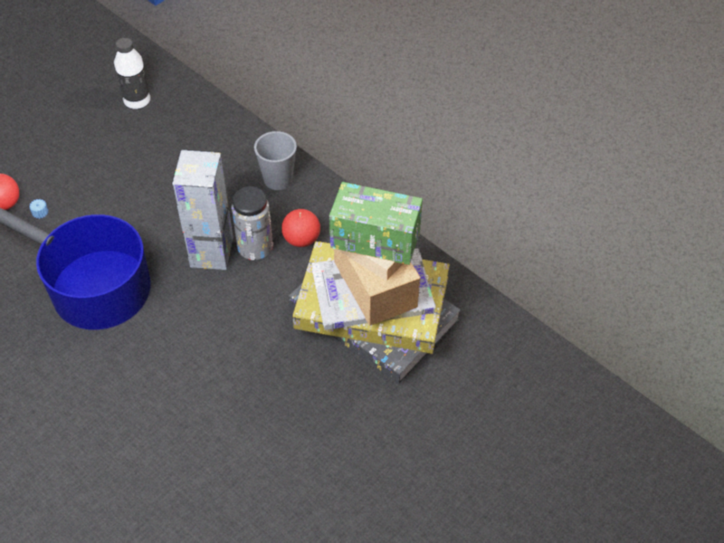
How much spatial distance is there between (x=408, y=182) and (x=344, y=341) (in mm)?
1167

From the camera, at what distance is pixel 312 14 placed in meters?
3.173

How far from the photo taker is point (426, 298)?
1.623 meters

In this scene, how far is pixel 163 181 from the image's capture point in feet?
6.163

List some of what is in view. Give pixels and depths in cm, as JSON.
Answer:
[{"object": "jar", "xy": [252, 223], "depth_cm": 168.5}]

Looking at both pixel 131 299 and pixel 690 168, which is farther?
pixel 690 168

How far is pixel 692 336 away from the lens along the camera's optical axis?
246.4 cm

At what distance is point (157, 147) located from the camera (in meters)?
1.931

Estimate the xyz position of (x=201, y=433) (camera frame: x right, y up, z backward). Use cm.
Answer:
(-24.6, -24.9, -156.8)

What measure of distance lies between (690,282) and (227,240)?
1.332 m

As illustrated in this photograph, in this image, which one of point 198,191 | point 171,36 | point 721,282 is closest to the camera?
point 198,191

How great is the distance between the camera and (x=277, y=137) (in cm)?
184.1

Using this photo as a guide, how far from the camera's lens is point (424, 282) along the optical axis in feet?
5.385

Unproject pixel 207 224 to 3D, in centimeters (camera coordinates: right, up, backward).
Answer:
(-25.1, 7.6, -166.2)

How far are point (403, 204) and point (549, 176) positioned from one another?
136.5 cm

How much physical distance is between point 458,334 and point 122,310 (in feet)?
1.803

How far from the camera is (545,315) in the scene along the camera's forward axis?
249.9 cm

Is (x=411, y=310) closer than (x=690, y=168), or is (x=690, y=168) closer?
(x=411, y=310)
